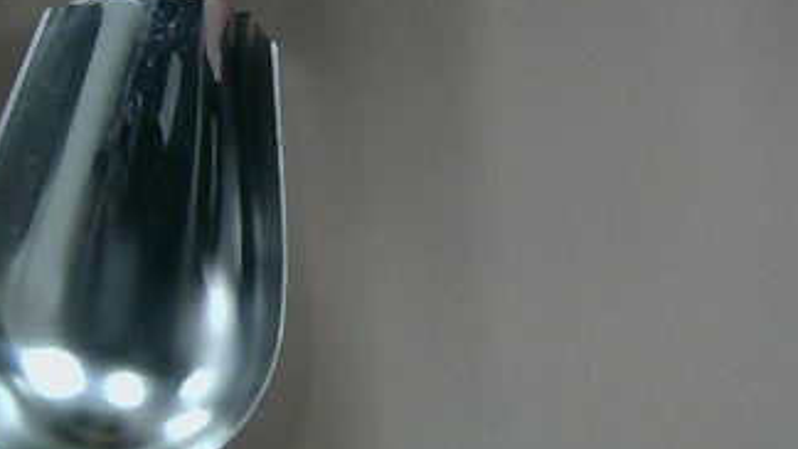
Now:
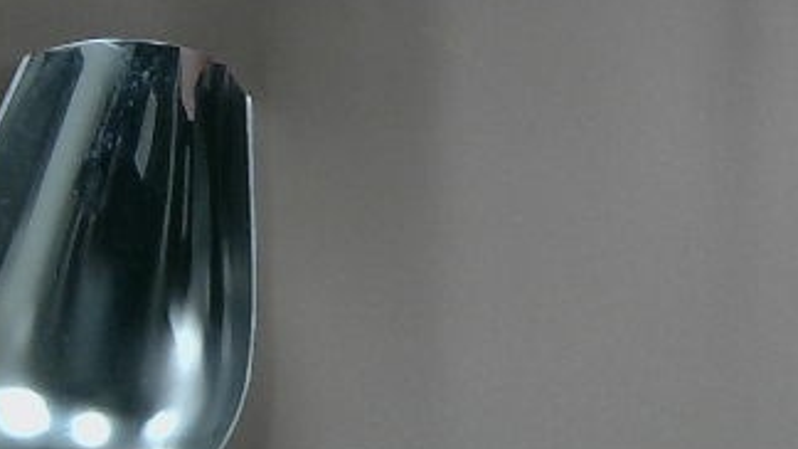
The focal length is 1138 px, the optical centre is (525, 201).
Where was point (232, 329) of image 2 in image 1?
[264, 285]
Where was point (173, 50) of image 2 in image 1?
[197, 0]
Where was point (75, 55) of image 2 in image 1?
[96, 8]
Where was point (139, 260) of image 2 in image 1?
[168, 216]
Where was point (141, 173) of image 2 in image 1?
[167, 130]
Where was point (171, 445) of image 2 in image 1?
[207, 404]
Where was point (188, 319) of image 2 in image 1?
[220, 277]
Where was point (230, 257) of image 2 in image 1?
[260, 213]
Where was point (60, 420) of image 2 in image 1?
[94, 381]
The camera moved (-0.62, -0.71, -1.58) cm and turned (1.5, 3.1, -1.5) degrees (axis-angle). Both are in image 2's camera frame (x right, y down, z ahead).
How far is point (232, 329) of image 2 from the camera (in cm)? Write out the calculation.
Match in image 1: (264, 285)
Lens distortion: small
Without the rotation = (264, 285) rotated by (-1.5, -3.1, 1.5) degrees = (195, 309)
Disparity in x = 195 - 232 = -37 px
Pixels from centre = 195 - 525 = -330 px
Depth = (focal length * move right - pixels from centre * move ahead) / disparity = (1138 * (-0.62) - (-330) * (-1.58)) / (-37) = (-705.56 - 521.4) / (-37) = -1226.96 / (-37) = 33.2 cm
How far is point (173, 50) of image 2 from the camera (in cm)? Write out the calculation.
Match in image 1: (197, 0)
Lens distortion: small
Without the rotation = (197, 0) rotated by (-1.5, -3.1, 1.5) degrees = (136, 18)
Disparity in x = 136 - 173 = -37 px
Pixels from centre = 136 - 525 = -389 px
Depth = (focal length * move right - pixels from centre * move ahead) / disparity = (1138 * (-0.62) - (-389) * (-1.58)) / (-37) = (-705.56 - 614.62) / (-37) = -1320.18 / (-37) = 35.7 cm
